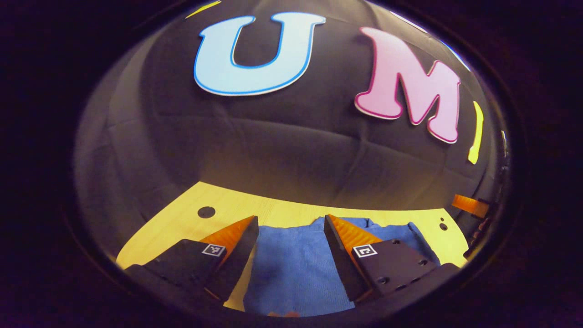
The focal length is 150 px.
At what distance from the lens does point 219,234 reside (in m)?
0.100

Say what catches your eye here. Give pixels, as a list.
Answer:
- folded blue garment (292,268)

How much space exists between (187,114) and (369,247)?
1.436 feet

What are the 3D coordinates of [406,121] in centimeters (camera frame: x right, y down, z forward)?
(25.3, -11.9, 23.2)

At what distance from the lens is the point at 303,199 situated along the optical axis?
1.370 feet

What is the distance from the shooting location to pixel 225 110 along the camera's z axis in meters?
0.274

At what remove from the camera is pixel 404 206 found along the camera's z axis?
37.1cm

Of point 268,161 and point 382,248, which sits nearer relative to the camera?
point 382,248

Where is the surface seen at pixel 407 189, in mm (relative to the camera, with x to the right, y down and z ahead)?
(346, 69, 330)

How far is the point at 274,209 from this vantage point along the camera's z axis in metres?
0.403

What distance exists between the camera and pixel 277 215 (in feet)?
1.256

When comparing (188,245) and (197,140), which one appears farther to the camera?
(197,140)

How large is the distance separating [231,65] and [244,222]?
300 millimetres

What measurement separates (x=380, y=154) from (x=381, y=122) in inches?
3.51

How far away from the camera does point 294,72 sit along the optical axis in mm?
196

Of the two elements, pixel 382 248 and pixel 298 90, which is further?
pixel 298 90

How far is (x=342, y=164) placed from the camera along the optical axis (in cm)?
32.8

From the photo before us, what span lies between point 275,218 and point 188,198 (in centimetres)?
30.2
